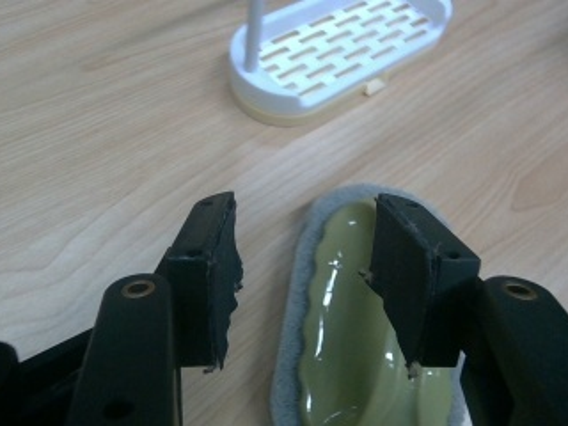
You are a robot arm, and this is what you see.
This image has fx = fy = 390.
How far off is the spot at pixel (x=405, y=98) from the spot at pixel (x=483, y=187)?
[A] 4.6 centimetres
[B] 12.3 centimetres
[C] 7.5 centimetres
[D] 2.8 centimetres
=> [C] 7.5 centimetres
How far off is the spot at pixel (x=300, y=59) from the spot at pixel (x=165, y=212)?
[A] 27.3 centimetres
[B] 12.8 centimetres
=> [B] 12.8 centimetres
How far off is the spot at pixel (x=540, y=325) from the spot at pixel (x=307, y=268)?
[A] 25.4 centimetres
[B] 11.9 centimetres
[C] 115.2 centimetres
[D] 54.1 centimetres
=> [B] 11.9 centimetres
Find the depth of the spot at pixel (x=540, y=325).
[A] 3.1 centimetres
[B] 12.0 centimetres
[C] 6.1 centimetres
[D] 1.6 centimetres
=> [C] 6.1 centimetres
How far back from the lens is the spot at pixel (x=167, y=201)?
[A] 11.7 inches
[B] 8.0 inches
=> [B] 8.0 inches
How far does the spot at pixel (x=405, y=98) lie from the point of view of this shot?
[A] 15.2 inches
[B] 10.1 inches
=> [B] 10.1 inches
